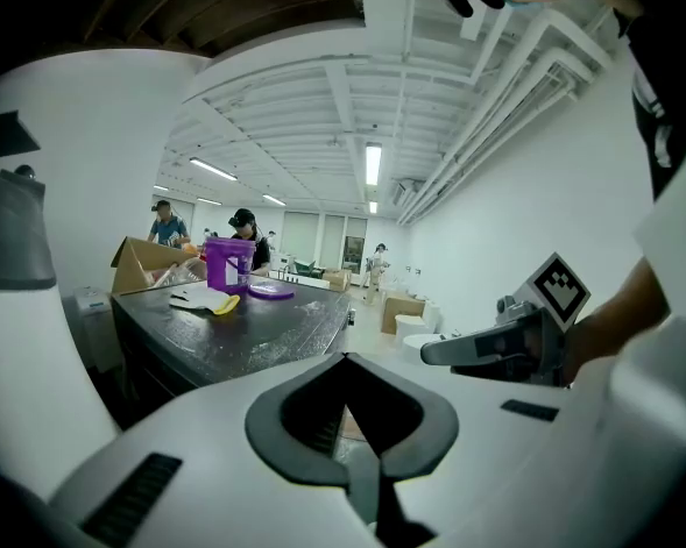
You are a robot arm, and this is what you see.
**need distance the purple tub @ (x=228, y=263) to the spot at (x=317, y=125)
Use feet.**
8

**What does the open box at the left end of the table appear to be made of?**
It appears to be made of brown cardboard.

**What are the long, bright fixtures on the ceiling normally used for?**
Lighting the room

**Estimate the distance that separates the spot at (x=329, y=304) and the spot at (x=359, y=258). Use feet.**
14

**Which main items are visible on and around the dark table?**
Bucket, lid, cloth-like item, cardboard box, people

